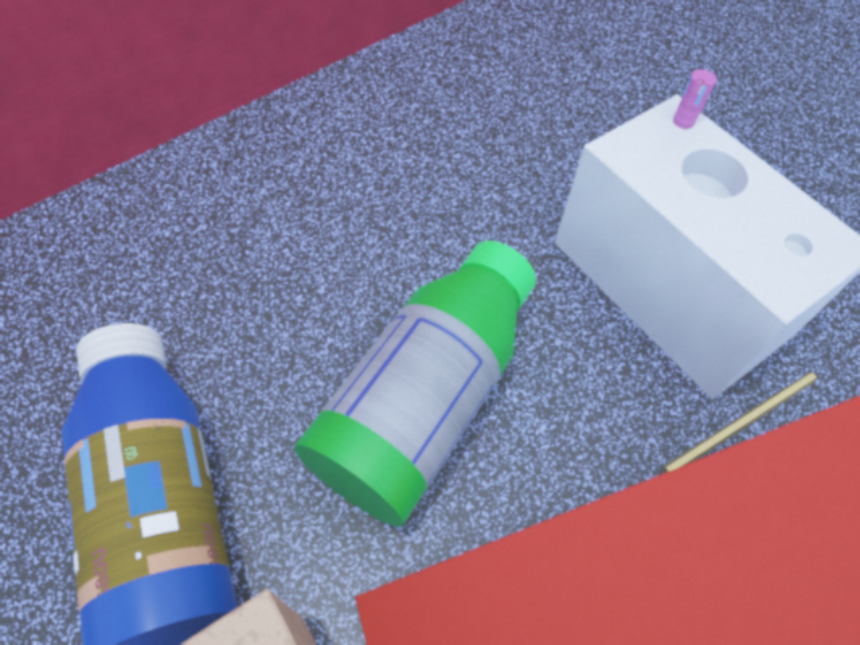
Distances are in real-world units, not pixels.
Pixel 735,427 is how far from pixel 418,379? 13.5 centimetres
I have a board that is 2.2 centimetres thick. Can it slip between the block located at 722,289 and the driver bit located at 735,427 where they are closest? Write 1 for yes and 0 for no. 0
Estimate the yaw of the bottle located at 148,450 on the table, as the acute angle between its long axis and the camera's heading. 23 degrees
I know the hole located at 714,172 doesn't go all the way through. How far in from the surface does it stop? 1.4 centimetres
